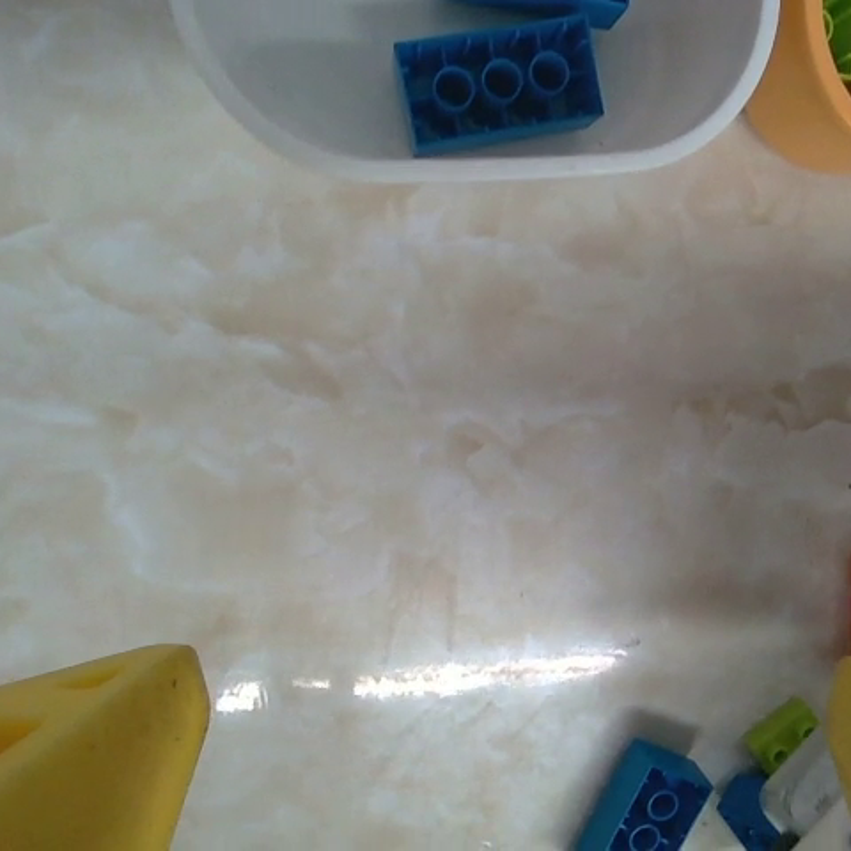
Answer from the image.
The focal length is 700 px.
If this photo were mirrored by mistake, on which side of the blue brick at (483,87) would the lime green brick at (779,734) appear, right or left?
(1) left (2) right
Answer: (1) left
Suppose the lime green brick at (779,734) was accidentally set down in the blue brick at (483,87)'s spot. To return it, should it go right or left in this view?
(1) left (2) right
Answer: (2) right
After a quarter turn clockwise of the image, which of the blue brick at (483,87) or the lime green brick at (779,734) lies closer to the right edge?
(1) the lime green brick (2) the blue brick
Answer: (2) the blue brick
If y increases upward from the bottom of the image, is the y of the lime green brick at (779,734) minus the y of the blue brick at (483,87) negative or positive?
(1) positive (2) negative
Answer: (2) negative
